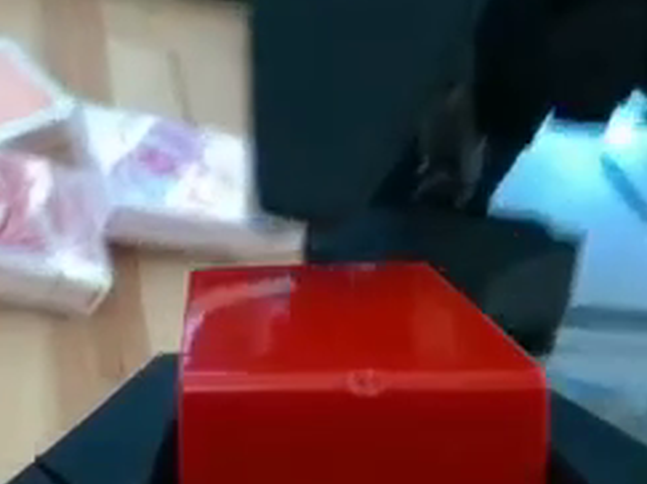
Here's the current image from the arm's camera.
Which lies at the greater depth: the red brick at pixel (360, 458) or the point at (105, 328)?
The point at (105, 328).
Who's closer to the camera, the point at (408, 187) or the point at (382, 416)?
The point at (382, 416).
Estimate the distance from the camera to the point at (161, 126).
39.5 cm.
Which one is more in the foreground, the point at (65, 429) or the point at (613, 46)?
The point at (613, 46).
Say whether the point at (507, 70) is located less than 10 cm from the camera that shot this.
No.
